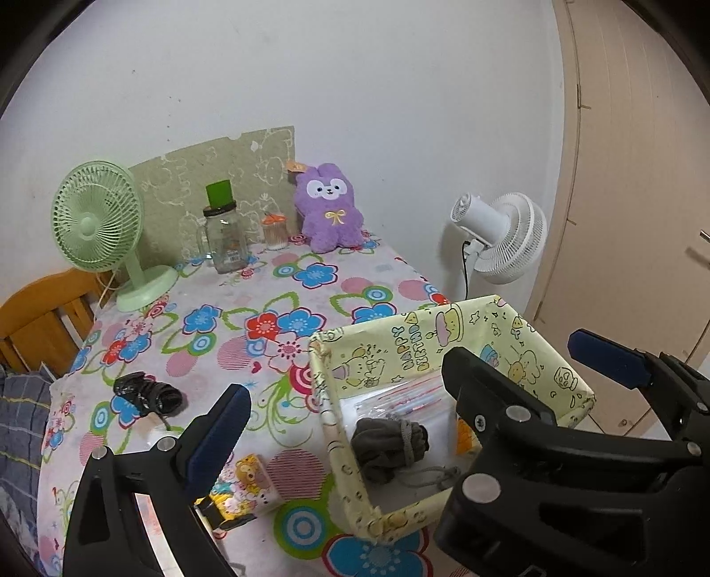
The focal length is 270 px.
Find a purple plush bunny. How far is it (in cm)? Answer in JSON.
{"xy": [324, 199], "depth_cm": 55.6}
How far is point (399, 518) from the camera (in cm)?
10.6
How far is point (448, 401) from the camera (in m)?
0.256
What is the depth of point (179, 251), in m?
0.588
